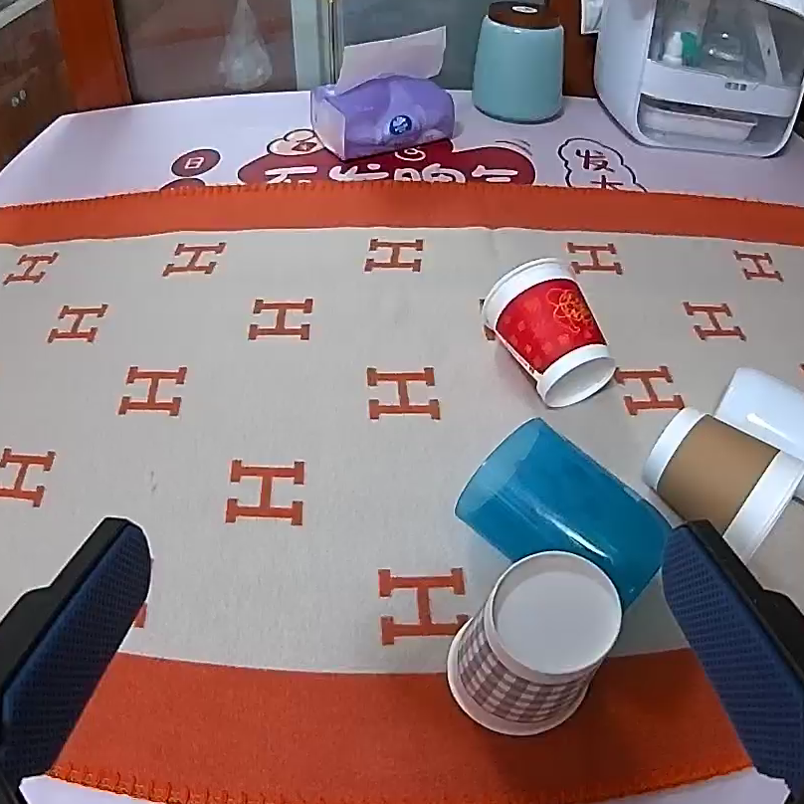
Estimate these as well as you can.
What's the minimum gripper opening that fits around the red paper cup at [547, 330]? Approximately 5.8cm.
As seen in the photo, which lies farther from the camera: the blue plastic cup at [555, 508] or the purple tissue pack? The purple tissue pack.
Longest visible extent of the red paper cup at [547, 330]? Approximately 9.7cm.
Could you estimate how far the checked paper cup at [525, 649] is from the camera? Approximately 20.7cm.
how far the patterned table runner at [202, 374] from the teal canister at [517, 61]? Approximately 49.9cm.
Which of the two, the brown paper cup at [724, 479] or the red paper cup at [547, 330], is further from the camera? The red paper cup.
